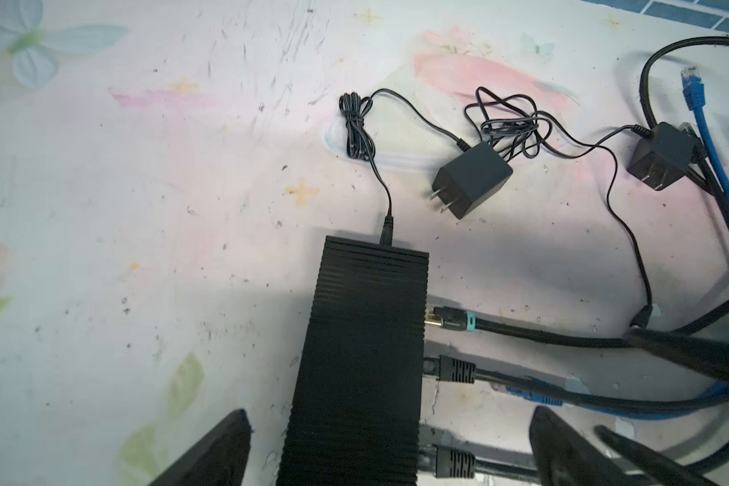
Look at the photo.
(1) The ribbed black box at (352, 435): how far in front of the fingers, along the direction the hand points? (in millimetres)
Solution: About 27 mm, forward only.
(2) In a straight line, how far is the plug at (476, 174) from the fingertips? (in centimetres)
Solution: My estimate: 17.3 cm.
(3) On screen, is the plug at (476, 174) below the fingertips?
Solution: No.
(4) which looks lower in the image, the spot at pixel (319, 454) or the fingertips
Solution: In the image, the spot at pixel (319, 454) appears lower than the fingertips.
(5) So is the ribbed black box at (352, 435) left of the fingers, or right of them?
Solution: I'd say left.
